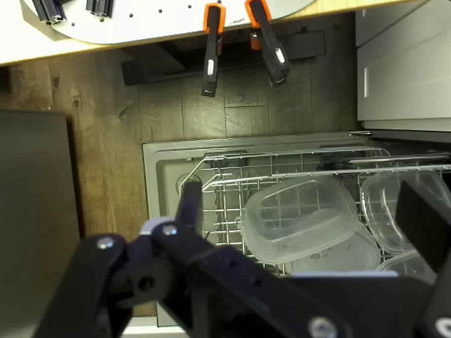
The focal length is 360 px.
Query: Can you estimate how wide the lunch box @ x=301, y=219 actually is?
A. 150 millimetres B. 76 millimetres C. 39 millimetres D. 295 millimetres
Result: A
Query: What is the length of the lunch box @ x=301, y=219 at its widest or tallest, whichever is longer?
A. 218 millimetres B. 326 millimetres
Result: A
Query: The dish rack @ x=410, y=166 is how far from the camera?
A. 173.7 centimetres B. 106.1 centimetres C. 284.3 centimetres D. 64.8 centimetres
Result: D
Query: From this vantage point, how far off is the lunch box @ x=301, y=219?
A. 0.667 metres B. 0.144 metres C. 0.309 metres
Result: A
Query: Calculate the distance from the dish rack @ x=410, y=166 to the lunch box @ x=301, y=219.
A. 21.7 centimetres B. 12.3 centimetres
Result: A
